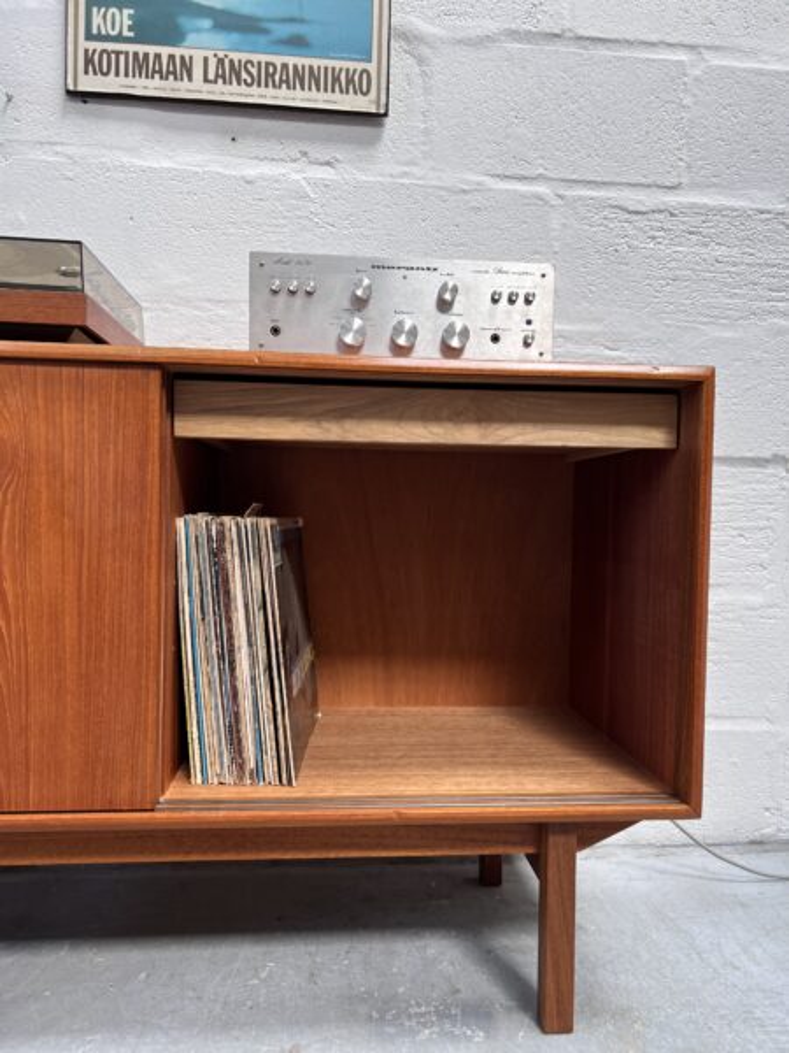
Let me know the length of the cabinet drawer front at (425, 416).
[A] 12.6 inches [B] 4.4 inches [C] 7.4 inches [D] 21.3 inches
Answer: [D]
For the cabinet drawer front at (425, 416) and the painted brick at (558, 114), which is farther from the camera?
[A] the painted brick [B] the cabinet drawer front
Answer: [A]
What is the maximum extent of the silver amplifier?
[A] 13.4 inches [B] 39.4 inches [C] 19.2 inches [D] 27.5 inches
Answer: [A]
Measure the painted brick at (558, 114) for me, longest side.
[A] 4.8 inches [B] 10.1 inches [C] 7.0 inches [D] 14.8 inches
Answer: [D]
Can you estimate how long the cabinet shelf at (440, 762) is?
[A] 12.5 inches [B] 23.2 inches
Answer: [B]
